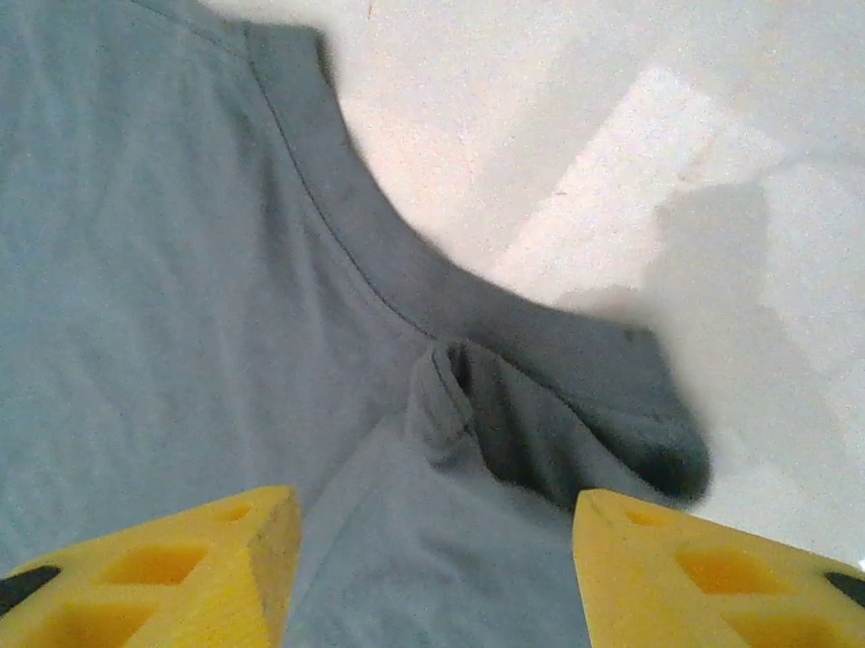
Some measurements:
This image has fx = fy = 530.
The distance from the camera to the shirt @ (446, 392) is 15.2 cm.
Taken left-right from the claw, the shirt @ (446, 392) is located 0.3 cm right.
